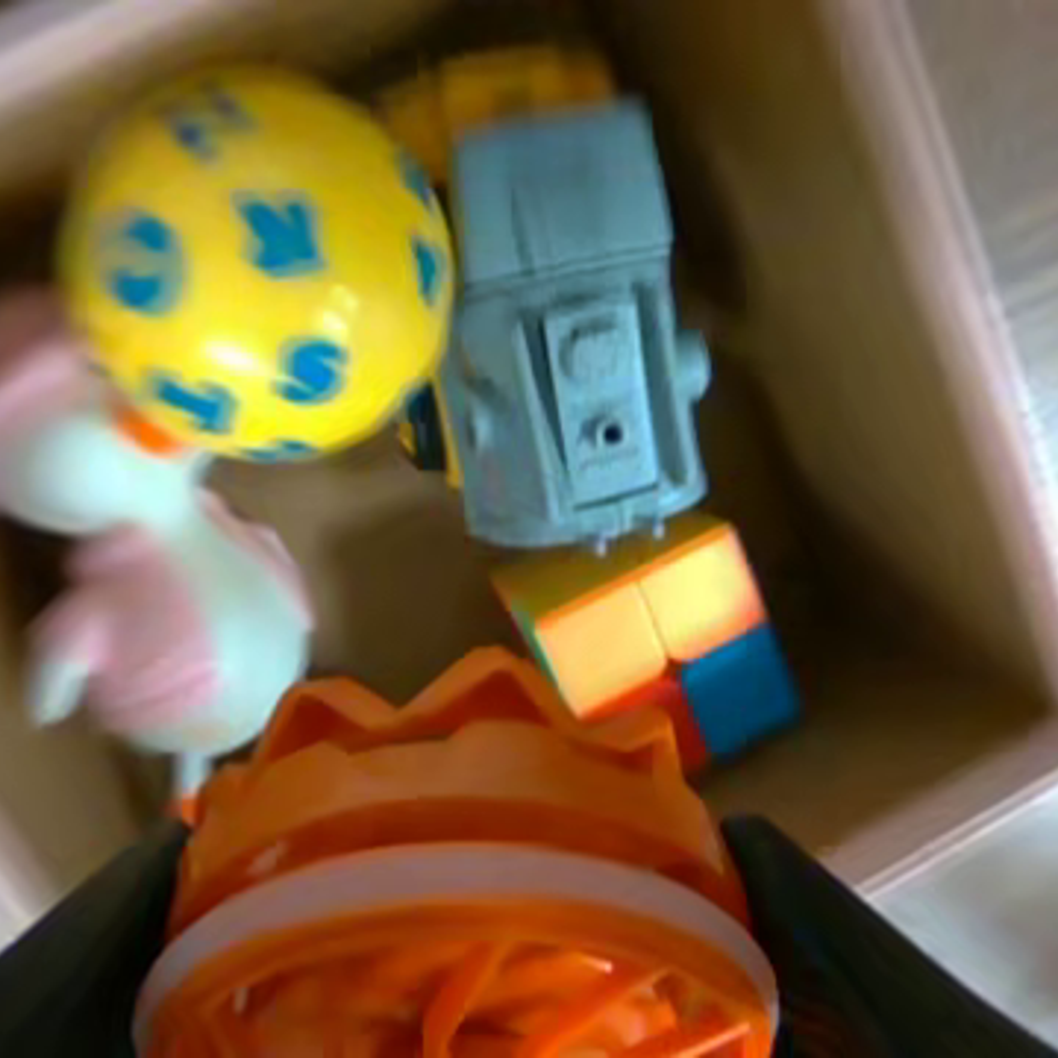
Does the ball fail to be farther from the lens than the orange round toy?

No

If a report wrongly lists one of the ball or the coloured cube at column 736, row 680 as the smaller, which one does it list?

The ball

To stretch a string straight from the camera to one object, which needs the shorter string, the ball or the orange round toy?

The orange round toy

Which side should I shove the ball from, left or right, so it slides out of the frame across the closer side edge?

Right

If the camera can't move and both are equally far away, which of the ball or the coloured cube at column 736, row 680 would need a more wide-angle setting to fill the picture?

The ball

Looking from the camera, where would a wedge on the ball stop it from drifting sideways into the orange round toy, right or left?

Right

